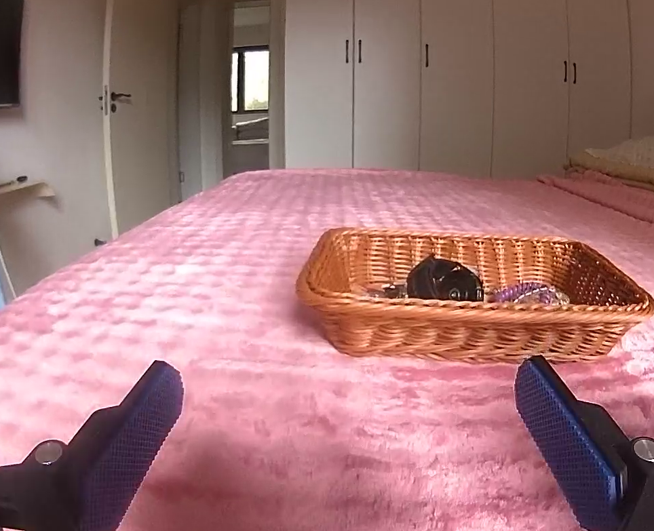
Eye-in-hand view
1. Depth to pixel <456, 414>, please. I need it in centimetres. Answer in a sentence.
The distance between the lens and pixel <456, 414> is 24.8 cm.
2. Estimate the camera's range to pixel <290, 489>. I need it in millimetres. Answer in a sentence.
Relative to the camera, pixel <290, 489> sits at a depth of 190 mm.
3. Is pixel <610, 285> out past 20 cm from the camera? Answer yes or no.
yes
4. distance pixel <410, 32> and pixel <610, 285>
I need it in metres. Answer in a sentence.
A string stretched from pixel <410, 32> to pixel <610, 285> would measure 2.018 m.
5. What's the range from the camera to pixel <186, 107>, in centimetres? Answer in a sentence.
Pixel <186, 107> lies at roughly 370.1 cm from the camera.
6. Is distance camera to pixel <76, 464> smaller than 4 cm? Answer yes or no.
no
